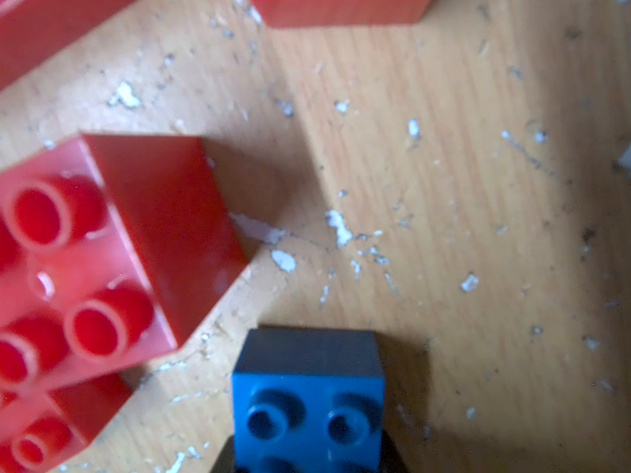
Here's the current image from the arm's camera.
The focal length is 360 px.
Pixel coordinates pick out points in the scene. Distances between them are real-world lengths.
The direct distance between pixel <409, 362> and pixel <234, 454> works out to 4.8 centimeters.
Pixel <409, 362> is at a depth of 9.0 centimeters.
Pixel <403, 364> is at a depth of 9.0 centimeters.
Pixel <234, 454> appears at a camera distance of 8.3 centimeters.
In this photo, of pixel <621, 299> and pixel <156, 349>, the more distant one is pixel <621, 299>.
The distance of pixel <474, 74> from pixel <403, 364> is about 6.3 centimeters.
